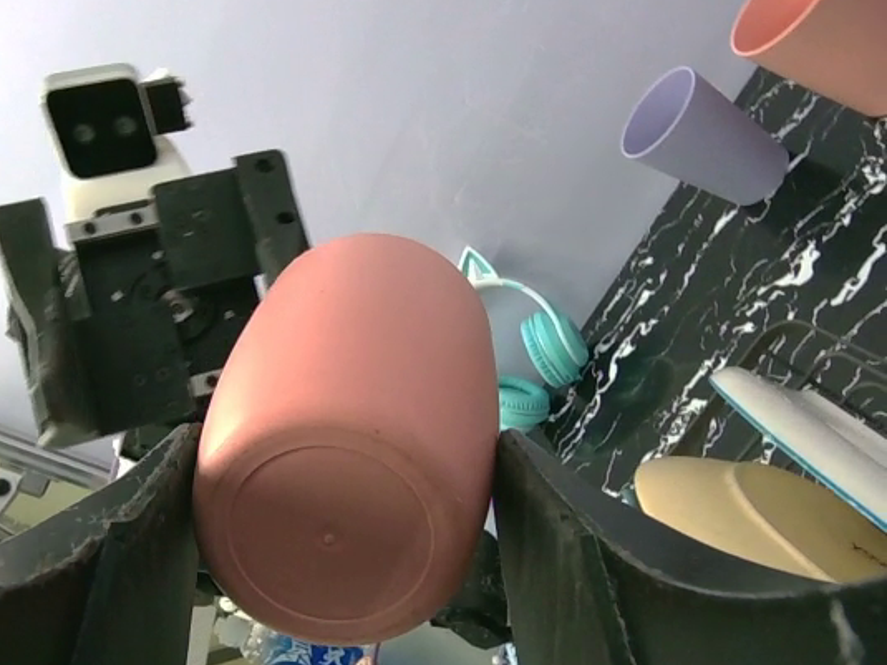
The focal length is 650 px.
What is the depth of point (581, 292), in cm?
79.8
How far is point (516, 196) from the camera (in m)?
0.747
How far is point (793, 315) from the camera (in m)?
0.509
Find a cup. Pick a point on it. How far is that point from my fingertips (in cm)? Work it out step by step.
Where the fingertips would meet: at (355, 435), depth ≈ 14.9 cm
Cup: at (685, 131), depth ≈ 54.6 cm
Ahead = object depth − fingertip depth = 54.6 − 14.9 = 39.7 cm
Right of the fingertips ≈ 27.5 cm
Down from the fingertips ≈ -20.5 cm
Straight-line distance = √(ahead² + right² + down²) = √(39.7² + 27.5² + (-20.5)²) = 52.5 cm
